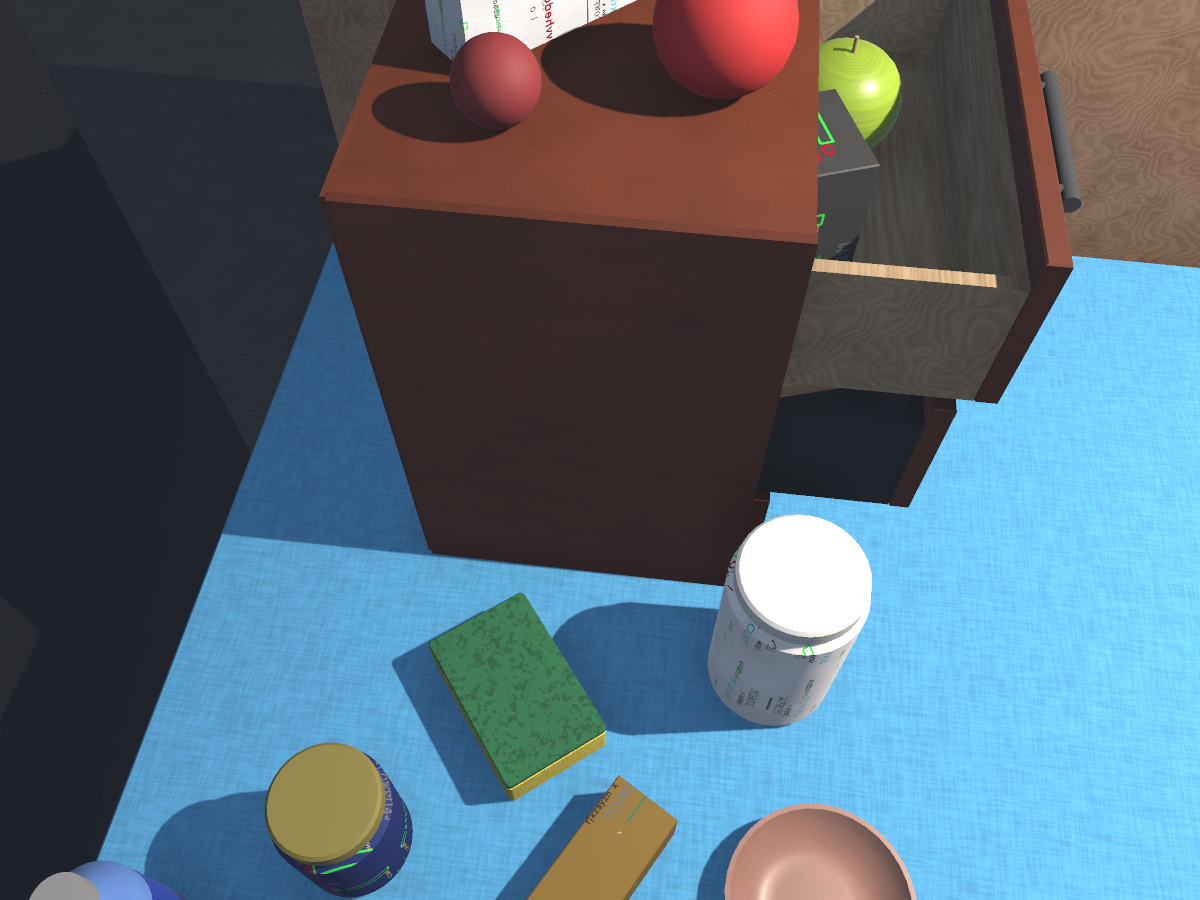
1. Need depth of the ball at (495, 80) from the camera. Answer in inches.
Estimated at 17.8 inches.
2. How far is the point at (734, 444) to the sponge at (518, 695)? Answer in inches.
Somewhere around 8.7 inches.
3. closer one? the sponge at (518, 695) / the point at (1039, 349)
The sponge at (518, 695) is in front.
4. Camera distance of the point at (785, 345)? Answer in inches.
Roughly 19.8 inches from the viewpoint.
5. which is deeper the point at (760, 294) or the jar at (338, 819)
the jar at (338, 819)
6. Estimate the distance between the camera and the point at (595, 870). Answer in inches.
The camera is 23.4 inches from the point at (595, 870).
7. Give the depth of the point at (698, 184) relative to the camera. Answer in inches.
Depth: 18.3 inches.
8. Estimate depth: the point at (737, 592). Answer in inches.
About 22.8 inches from the camera.
